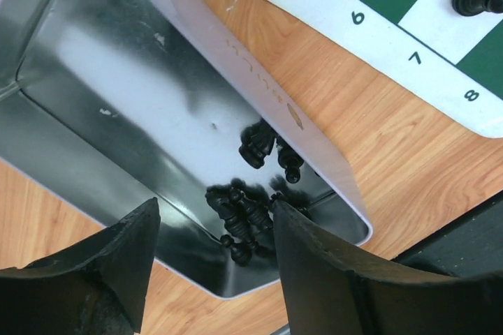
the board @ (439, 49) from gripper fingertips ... 0.130 meters
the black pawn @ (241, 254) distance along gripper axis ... 0.010 meters
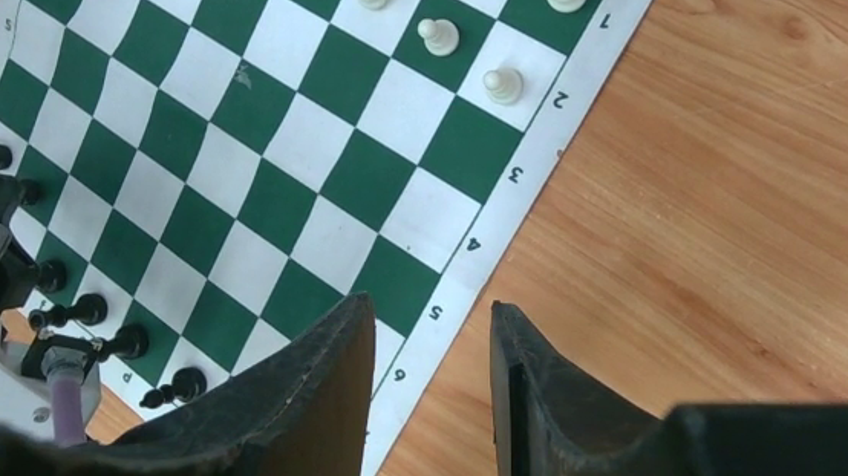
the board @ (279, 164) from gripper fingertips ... 0.204 meters
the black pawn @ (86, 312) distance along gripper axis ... 0.117 meters
